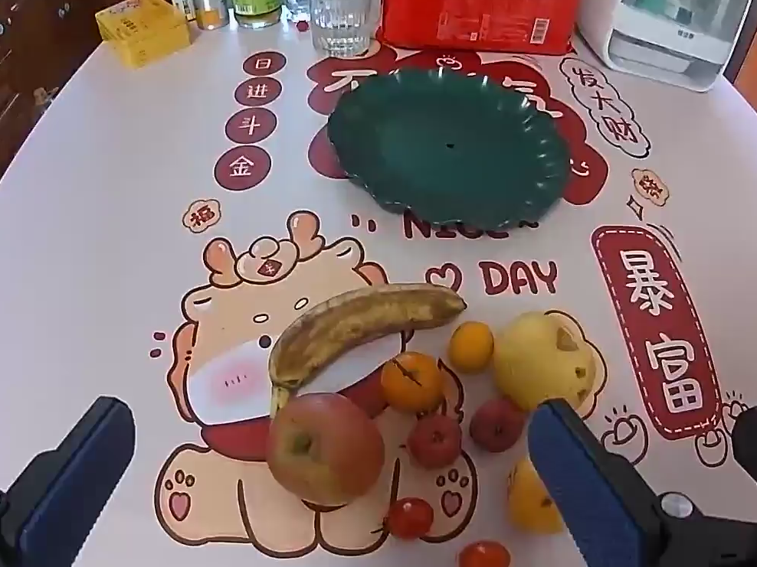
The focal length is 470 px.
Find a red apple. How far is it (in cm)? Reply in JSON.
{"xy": [326, 450], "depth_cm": 23.5}
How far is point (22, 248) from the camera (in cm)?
39.8
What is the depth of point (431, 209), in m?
0.39
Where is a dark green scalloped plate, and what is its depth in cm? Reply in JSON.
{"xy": [445, 145], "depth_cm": 44.6}
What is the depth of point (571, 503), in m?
0.08
